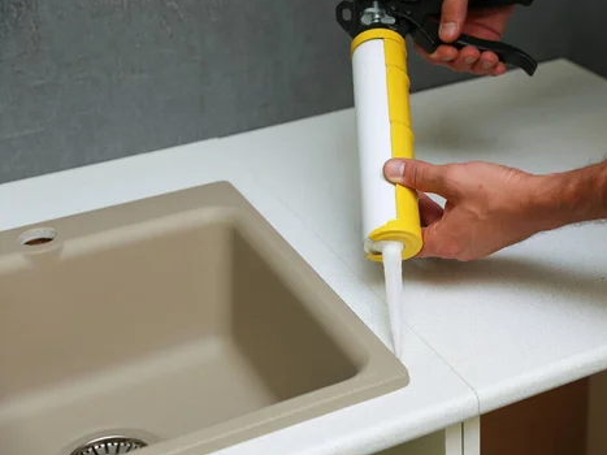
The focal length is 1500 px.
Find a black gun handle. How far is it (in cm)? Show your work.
Location: (499, 51)
Opposite edges: (458, 38), (536, 65)
Size in pixels = √((536 - 458)² + (65 - 38)²) = 83 px
Physical size ≈ 8.1 cm
Depth = focal length × physical size / size in pixels = 1500 × 8.1 / 83 = 146.4 cm
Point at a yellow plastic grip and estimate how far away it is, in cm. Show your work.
Location: (398, 143)
Opposite edges: (390, 31), (406, 258)
Size in pixels = √((406 - 390)² + (258 - 31)²) = 228 px
Physical size ≈ 20.6 cm
Depth = focal length × physical size / size in pixels = 1500 × 20.6 / 228 = 135.5 cm
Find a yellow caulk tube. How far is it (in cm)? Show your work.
Location: (385, 146)
Opposite edges: (377, 29), (398, 354)
Size in pixels = √((398 - 377)² + (354 - 29)²) = 326 px
Physical size ≈ 29.4 cm
Depth = focal length × physical size / size in pixels = 1500 × 29.4 / 326 = 135.3 cm
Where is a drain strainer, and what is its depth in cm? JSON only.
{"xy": [100, 451], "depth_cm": 143.2}
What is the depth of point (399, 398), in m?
1.236
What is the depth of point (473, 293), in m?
1.367
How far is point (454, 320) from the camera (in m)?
1.331
